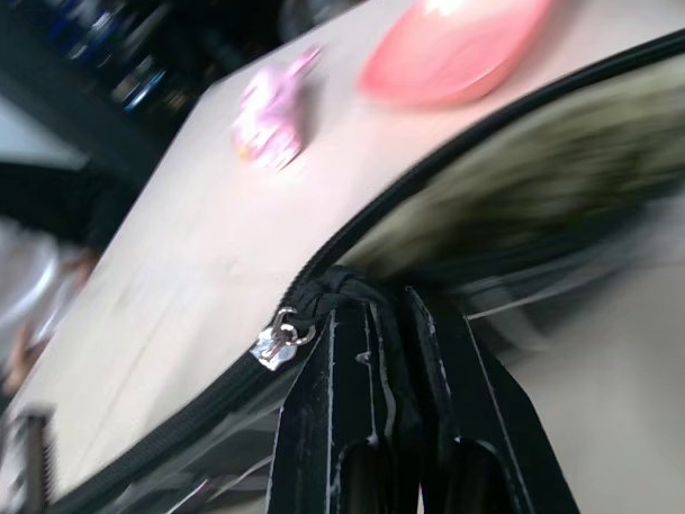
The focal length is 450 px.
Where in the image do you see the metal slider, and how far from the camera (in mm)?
(278, 337), 94 mm

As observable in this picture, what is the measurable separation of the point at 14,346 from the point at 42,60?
548 mm

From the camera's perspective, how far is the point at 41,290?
33.09 inches

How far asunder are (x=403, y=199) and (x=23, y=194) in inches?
37.51

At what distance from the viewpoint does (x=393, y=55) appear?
1.250 ft

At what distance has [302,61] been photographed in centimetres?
46.1

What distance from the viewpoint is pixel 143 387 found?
1.243 ft

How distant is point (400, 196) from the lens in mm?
100

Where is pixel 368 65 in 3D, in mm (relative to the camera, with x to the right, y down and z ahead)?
(23, -170, 396)

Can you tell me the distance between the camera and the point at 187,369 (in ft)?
1.145

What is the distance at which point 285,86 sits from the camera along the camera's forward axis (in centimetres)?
41.9

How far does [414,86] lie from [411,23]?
0.066m

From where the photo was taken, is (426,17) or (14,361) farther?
(14,361)

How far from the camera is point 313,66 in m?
0.514

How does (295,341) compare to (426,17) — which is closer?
(295,341)

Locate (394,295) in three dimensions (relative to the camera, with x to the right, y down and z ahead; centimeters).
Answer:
(1.0, 0.8, 8.9)

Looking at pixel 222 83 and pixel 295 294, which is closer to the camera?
pixel 295 294

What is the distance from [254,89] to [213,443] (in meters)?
0.395
